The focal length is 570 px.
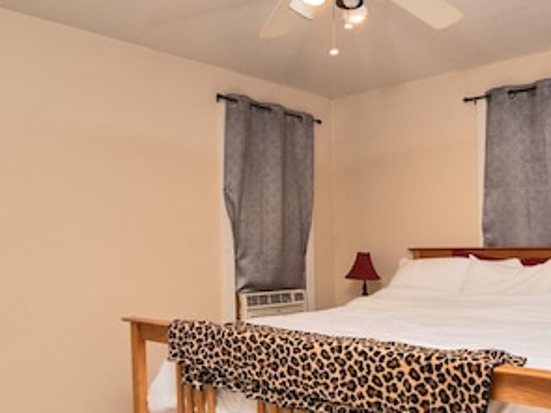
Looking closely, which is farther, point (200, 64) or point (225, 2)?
point (200, 64)

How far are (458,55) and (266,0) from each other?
1.36m

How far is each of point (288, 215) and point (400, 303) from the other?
1363mm

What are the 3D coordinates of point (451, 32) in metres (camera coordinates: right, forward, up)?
(1.01, 3.20, 0.99)

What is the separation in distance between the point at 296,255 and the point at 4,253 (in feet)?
6.22

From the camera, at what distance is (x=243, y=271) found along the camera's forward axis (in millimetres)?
3988

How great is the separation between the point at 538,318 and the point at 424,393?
1.32m

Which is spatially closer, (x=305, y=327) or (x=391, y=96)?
(x=305, y=327)

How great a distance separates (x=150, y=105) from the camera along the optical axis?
3719 millimetres

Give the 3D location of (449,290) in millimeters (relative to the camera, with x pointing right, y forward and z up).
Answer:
(1038, 3249, -501)

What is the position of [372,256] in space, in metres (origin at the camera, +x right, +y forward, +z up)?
(0.77, 4.36, -0.39)

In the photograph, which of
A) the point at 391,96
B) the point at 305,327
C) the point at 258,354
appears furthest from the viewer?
the point at 391,96

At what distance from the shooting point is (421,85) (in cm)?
411

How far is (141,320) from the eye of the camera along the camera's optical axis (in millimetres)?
2538

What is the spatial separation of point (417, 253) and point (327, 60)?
1449 mm

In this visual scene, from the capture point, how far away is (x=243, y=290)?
3.99 metres

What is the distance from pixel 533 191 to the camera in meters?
3.39

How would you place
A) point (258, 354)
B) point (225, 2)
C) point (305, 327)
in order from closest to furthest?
point (258, 354)
point (305, 327)
point (225, 2)

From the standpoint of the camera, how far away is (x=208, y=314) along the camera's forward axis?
3.88 meters

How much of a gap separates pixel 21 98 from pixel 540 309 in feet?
9.31

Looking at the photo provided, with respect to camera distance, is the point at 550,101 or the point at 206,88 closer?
the point at 550,101

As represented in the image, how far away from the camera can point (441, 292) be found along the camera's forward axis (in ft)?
10.7

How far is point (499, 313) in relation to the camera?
262 cm
